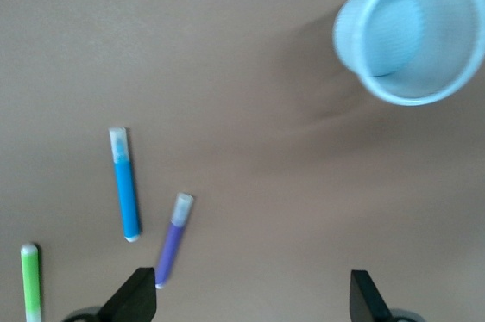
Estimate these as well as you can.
1. Project the fingertip-to-lime-green marker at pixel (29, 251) vector onto the approach axis: how long is it (meters)? Answer in a sentence.
The remaining forward travel before the fingers are even with the lime-green marker is 0.219 m.
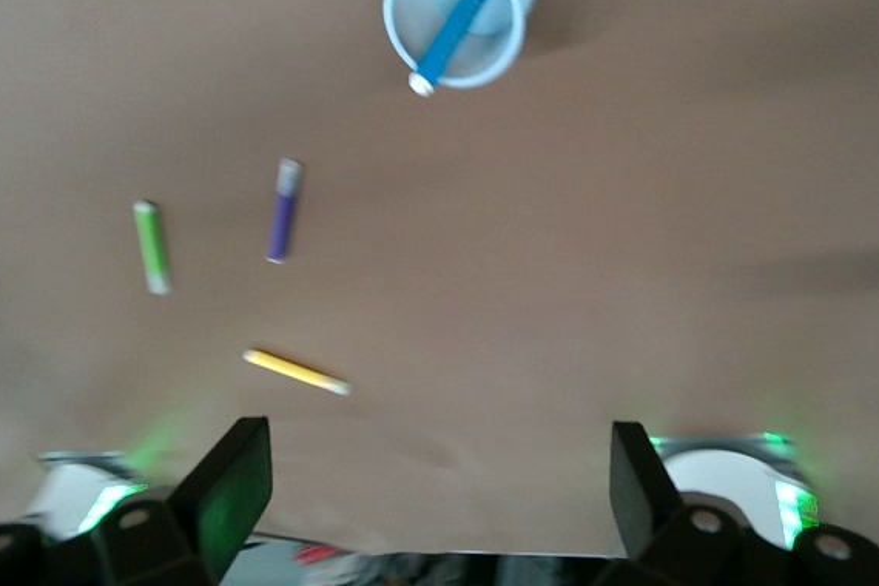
2. Project the fingertip-to-blue marker at pixel (423, 80) vector onto the approach axis: how long is it (meters)? Answer in a sentence.
The remaining forward travel before the fingers are even with the blue marker at pixel (423, 80) is 0.236 m.
